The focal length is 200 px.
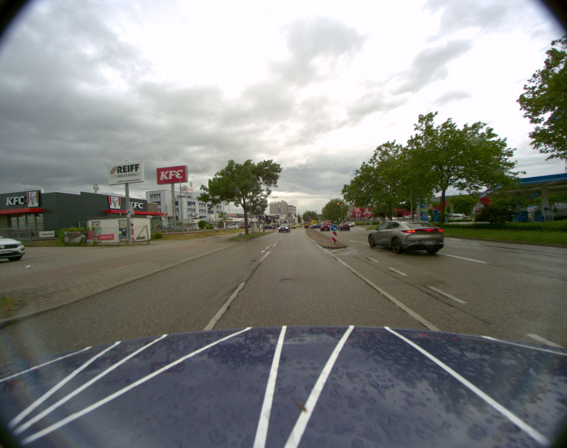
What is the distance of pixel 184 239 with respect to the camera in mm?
22595

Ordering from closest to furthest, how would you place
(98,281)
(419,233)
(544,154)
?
(98,281)
(419,233)
(544,154)

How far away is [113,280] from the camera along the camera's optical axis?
243 inches

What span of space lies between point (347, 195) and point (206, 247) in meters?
25.0

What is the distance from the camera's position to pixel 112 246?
1607 cm

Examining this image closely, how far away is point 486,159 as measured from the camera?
15949 millimetres

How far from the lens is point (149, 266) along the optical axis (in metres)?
8.14

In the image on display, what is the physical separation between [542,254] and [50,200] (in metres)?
41.8

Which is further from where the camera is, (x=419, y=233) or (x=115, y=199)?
(x=115, y=199)

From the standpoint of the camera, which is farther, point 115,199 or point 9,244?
point 115,199

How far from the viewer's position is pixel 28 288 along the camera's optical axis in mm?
5343

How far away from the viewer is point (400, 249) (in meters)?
9.07

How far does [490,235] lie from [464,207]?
2415 inches

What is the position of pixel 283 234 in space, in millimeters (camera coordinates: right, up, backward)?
(-231, -1260, -30801)

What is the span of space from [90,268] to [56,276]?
3.91 feet

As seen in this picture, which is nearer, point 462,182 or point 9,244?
point 9,244

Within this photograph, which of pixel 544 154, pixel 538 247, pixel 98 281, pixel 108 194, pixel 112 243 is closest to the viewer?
pixel 98 281

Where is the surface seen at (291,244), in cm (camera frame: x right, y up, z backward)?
(53, -146, -1558)

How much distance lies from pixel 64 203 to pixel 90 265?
78.2ft

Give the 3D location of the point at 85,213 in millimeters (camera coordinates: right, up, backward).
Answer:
(-25678, 1639, -25662)

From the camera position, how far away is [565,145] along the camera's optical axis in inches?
451

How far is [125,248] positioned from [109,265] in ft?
22.7

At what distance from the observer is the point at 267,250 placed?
12.9m
